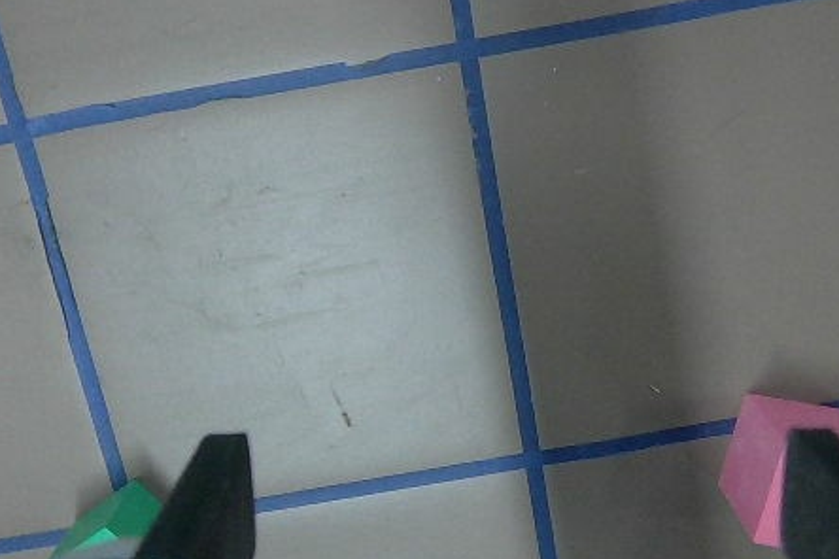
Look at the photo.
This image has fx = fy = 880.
> Side offset from my fingertips to the green cube seen at x=108, y=520? (in m) Leave out the unit. Count left as positive.
0.204
> how far ahead along the gripper direction is the green cube seen at x=108, y=520
(in m) Leave out the unit.
0.282
> Please tell me how far I should go up or down in the gripper's frame to center on the green cube seen at x=108, y=520. (in m) Leave out the unit. Count down as positive.
0.180
